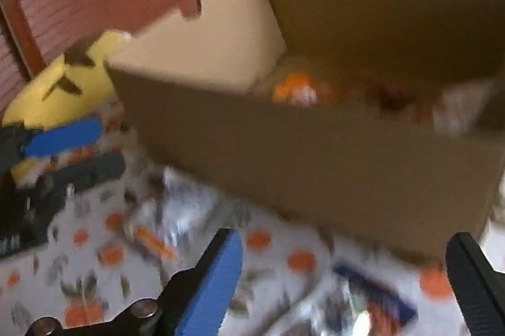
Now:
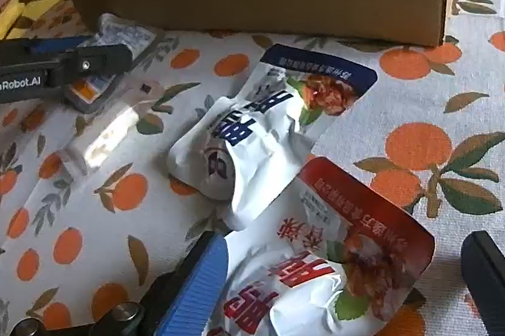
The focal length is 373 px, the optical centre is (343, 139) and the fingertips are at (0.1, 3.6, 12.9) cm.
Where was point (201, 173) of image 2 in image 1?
out of view
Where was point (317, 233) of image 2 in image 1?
out of view
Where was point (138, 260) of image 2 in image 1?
out of view
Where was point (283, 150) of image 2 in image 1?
out of view
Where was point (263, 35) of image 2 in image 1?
[326, 230]
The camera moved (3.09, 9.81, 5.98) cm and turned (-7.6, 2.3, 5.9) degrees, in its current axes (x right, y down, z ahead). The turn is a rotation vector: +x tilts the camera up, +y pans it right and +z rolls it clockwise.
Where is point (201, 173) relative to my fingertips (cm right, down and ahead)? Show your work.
Match in image 1: out of view, so can't triangulate
Depth by eye ≈ 14.7 cm
Right of the camera ≈ -6.0 cm
Down from the camera ≈ 1.4 cm
From the fingertips = (right, down, depth) − fingertips = (-6.0, 1.4, 14.7) − (0.1, 3.6, 12.9) = (-6.1, -2.2, 1.8) cm
Between the fingers? no
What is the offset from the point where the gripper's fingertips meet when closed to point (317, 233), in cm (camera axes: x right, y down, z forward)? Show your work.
Match in image 1: out of view, so can't triangulate
Depth by eye ≈ 12.7 cm
Right of the camera = (x − centre x) × depth ÷ focal length = (317 − 343) × 12.7 ÷ 373 = -0.9 cm
Down from the camera = (y − centre y) × depth ÷ focal length = (233 − 139) × 12.7 ÷ 373 = 3.2 cm
From the fingertips = (right, down, depth) − fingertips = (-0.9, 3.2, 12.7) − (0.1, 3.6, 12.9) = (-1.0, -0.4, -0.2) cm
Between the fingers? yes
